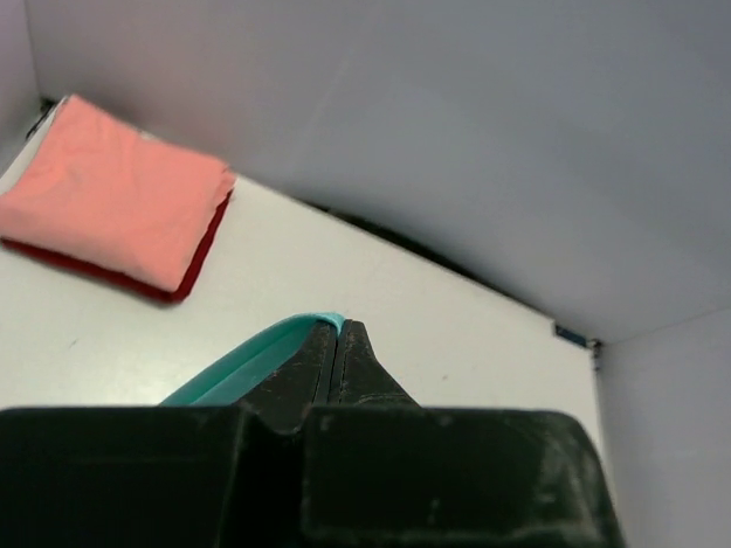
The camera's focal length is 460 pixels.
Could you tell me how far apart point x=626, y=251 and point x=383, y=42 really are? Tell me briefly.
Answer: The segment joining point x=626, y=251 and point x=383, y=42 has a length of 55.0 centimeters.
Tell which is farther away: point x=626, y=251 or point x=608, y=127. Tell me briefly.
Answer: Checking point x=626, y=251 against point x=608, y=127, the farther from the camera turns out to be point x=626, y=251.
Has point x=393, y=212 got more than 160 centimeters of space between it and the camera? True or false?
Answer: false
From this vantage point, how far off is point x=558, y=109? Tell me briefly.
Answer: From where the picture was taken, point x=558, y=109 is about 60.0 centimeters away.
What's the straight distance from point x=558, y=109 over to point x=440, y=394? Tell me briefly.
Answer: The straight-line distance between point x=558, y=109 and point x=440, y=394 is 46.5 centimeters.
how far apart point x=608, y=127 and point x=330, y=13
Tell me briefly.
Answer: In the real scene, point x=608, y=127 and point x=330, y=13 are separated by 38.6 centimeters, point to point.
